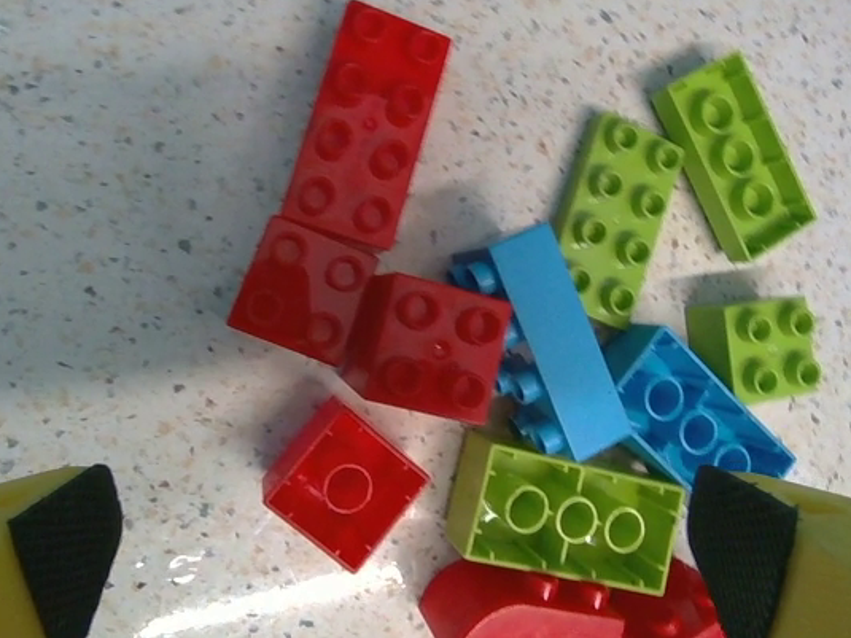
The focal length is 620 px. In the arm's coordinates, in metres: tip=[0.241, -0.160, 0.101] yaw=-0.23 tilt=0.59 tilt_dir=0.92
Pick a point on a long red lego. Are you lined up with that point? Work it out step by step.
Long red lego: at (380, 85)
Where the gripper would land: (335, 421)
Offset right in the picture ≈ 0.011 m
Offset up in the picture ≈ 0.090 m
Picture right, in the arm's axes = (cos(yaw), sin(yaw)) = (cos(-0.23), sin(-0.23)) = (0.974, -0.228)
Picture up, in the arm's axes = (-sin(yaw), cos(yaw)) = (0.228, 0.974)
Move = offset right × picture right + offset up × picture up = 0.011 × (0.974, -0.228) + 0.090 × (0.228, 0.974) = (0.031, 0.085) m
New position = tip + move = (0.241, -0.160) + (0.031, 0.085) = (0.272, -0.075) m
Length of the move = √(0.031² + 0.085²) = 0.090 m
Lined up (within 0.02 m)? 0.090 ≥ 0.02, so no
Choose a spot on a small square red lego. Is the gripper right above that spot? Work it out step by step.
Small square red lego: at (341, 482)
Where the gripper would land: (335, 421)
Offset right in the picture ≈ 0.001 m
Offset up in the picture ≈ -0.016 m
Picture right, in the arm's axes = (cos(yaw), sin(yaw)) = (cos(-0.23), sin(-0.23)) = (0.974, -0.228)
Picture up, in the arm's axes = (-sin(yaw), cos(yaw)) = (0.228, 0.974)
Move = offset right × picture right + offset up × picture up = 0.001 × (0.974, -0.228) + (-0.016) × (0.228, 0.974) = (-0.003, -0.016) m
New position = tip + move = (0.241, -0.160) + (-0.003, -0.016) = (0.238, -0.176) m
Length of the move = √((-0.003)² + (-0.016)²) = 0.016 m
Lined up (within 0.02 m)? 0.016 < 0.02, so yes
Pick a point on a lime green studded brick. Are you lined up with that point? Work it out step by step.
Lime green studded brick: at (528, 509)
Where the gripper would land: (335, 421)
Offset right in the picture ≈ 0.055 m
Offset up in the picture ≈ -0.027 m
Picture right, in the arm's axes = (cos(yaw), sin(yaw)) = (cos(-0.23), sin(-0.23)) = (0.974, -0.228)
Picture up, in the arm's axes = (-sin(yaw), cos(yaw)) = (0.228, 0.974)
Move = offset right × picture right + offset up × picture up = 0.055 × (0.974, -0.228) + (-0.027) × (0.228, 0.974) = (0.047, -0.039) m
New position = tip + move = (0.241, -0.160) + (0.047, -0.039) = (0.288, -0.199) m
Length of the move = √(0.047² + (-0.039)²) = 0.061 m
Lined up (within 0.02 m)? 0.061 ≥ 0.02, so no
